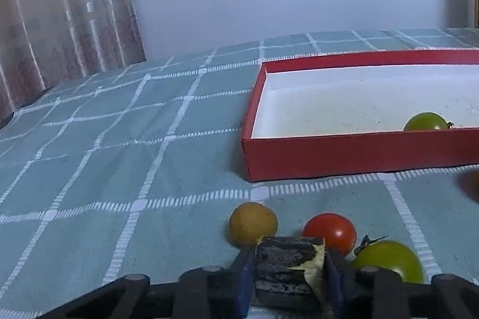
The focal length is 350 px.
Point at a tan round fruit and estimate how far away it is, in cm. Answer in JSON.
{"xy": [253, 224], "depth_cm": 18.5}
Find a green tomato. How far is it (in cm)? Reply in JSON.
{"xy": [394, 253], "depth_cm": 14.5}
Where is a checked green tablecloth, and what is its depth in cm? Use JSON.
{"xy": [81, 163], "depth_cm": 30.2}
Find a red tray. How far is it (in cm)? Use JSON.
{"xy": [420, 149], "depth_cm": 22.8}
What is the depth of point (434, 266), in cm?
16.8
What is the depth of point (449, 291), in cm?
8.4
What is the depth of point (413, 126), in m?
0.236
